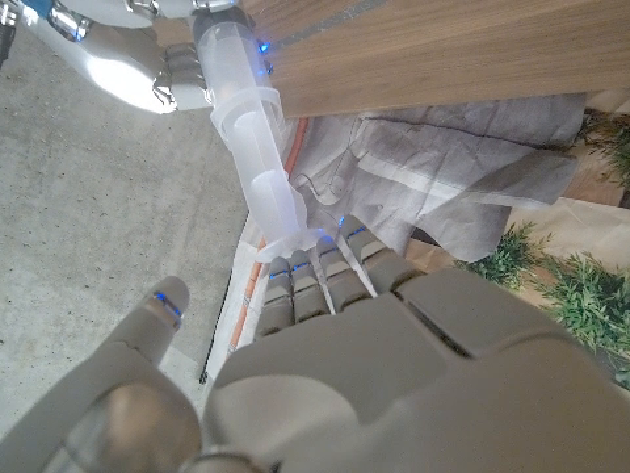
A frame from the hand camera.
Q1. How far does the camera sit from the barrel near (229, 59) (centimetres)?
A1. 22.7cm or so.

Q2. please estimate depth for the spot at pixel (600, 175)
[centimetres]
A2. It's 39.4cm away.

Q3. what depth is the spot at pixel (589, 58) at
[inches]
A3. 15.0in, roughly.

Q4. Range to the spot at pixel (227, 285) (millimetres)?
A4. The spot at pixel (227, 285) sits about 1011mm away.

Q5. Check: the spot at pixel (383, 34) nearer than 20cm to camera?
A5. no

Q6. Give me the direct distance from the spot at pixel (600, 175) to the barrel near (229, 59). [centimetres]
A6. 46.5cm

